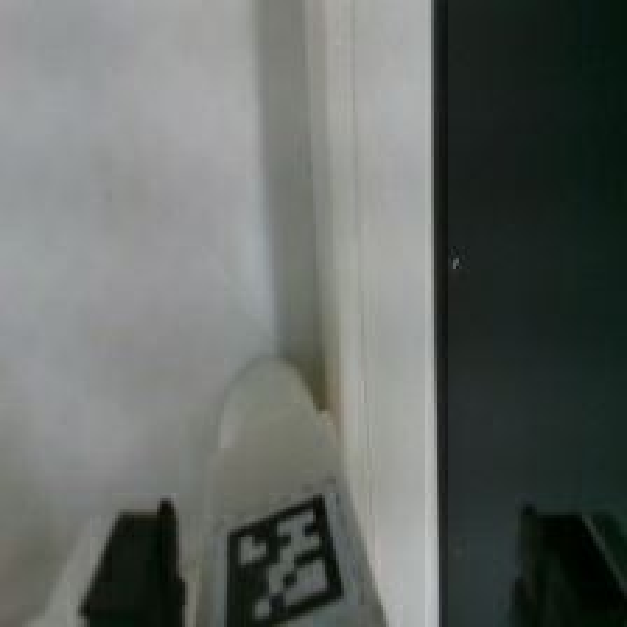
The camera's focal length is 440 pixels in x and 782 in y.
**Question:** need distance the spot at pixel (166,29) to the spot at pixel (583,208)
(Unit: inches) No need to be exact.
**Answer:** Approx. 6 inches.

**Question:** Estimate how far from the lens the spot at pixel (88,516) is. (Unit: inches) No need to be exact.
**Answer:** Approx. 5 inches.

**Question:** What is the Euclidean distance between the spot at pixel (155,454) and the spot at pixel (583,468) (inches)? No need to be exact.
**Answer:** Approx. 6 inches.

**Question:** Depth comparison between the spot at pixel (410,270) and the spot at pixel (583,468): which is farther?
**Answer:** The spot at pixel (583,468).

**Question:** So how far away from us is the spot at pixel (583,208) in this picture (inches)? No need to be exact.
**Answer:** Approx. 6 inches.

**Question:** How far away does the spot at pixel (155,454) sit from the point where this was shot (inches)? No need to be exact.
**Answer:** Approx. 5 inches.

